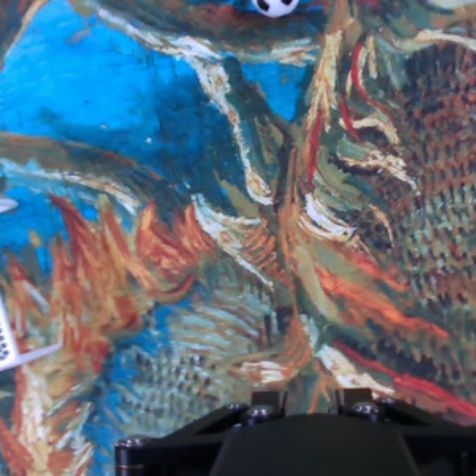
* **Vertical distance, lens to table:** 0.440 meters
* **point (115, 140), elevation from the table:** 0.000 meters
